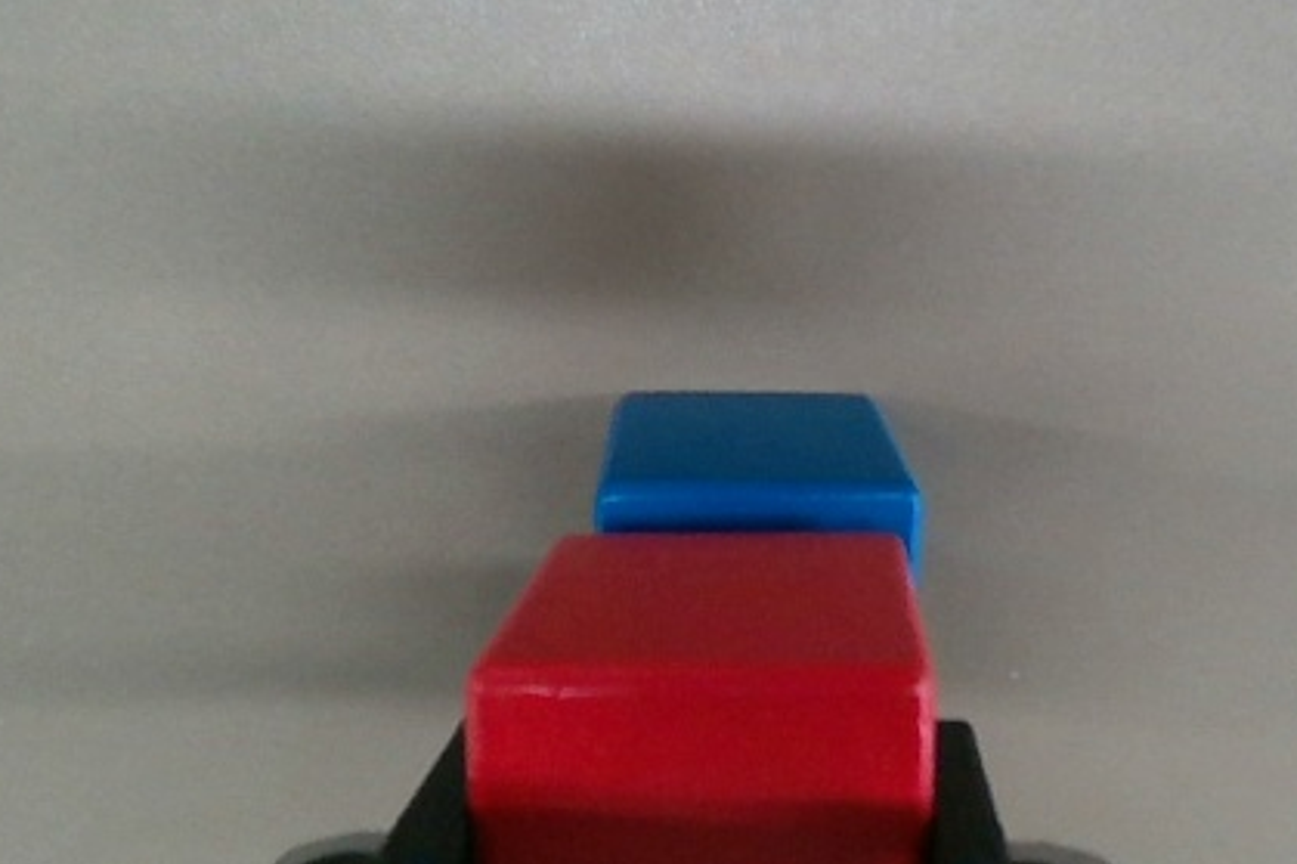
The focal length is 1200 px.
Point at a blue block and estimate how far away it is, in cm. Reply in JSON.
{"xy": [753, 466], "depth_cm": 18.9}
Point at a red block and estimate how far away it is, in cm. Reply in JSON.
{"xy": [704, 791], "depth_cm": 13.0}
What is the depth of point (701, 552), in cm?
16.7
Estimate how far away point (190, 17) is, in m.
0.20
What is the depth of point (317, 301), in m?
0.21
